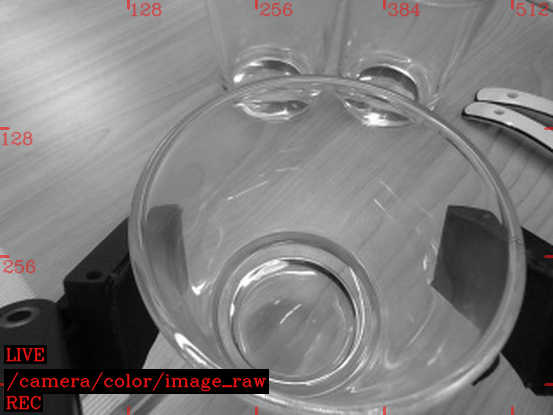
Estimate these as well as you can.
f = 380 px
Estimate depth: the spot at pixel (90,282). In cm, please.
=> 6.6 centimeters.
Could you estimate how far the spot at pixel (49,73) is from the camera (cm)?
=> 25.2 centimeters.
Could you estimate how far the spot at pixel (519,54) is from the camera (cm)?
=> 28.1 centimeters.
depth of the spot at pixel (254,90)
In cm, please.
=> 9.3 centimeters.
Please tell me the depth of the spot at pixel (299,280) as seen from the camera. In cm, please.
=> 13.2 centimeters.
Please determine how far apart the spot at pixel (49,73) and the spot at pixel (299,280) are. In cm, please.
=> 23.4 centimeters.
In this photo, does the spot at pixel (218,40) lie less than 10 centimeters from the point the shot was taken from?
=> No.
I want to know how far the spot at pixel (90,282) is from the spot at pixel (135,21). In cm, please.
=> 28.3 centimeters.
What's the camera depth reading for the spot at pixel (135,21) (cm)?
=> 28.8 centimeters.
